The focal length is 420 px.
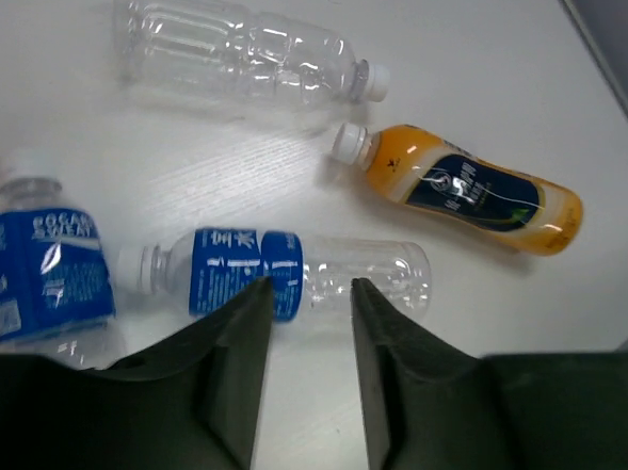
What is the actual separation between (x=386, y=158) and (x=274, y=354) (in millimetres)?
171

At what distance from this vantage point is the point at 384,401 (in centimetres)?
7.4

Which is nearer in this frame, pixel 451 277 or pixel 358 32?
pixel 451 277

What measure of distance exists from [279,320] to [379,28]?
0.304 m

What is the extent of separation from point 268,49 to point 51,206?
19.2 centimetres

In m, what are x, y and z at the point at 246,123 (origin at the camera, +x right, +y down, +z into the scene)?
(-0.055, -0.093, 0.347)

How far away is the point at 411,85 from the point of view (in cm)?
40.3

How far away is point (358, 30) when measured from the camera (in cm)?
40.2

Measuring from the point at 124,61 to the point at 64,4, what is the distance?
0.062m

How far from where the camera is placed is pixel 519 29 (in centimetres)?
46.5

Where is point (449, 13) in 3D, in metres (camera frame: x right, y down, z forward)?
(0.145, -0.237, 0.440)

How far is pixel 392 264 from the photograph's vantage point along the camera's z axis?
296 millimetres

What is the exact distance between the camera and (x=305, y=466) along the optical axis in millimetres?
300

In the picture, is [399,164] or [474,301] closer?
[399,164]

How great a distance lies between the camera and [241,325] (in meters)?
0.099

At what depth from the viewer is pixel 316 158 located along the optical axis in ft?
1.174

